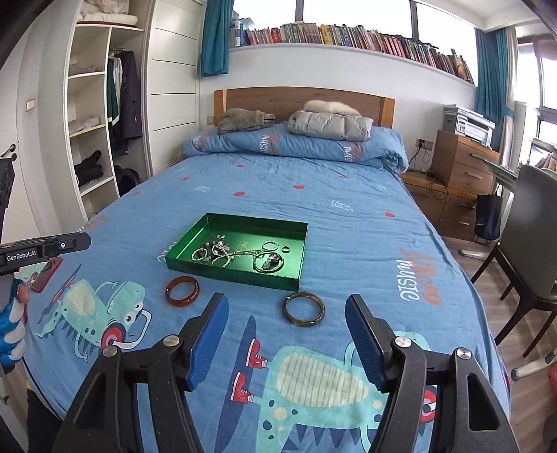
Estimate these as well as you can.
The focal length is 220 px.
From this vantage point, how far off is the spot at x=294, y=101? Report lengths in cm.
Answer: 165.4 cm
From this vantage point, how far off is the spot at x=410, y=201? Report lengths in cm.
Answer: 90.1 cm
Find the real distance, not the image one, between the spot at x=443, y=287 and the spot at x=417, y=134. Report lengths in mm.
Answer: 1693 mm
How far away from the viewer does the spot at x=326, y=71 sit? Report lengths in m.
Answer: 1.504 m
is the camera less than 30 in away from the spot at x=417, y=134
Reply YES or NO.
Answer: NO
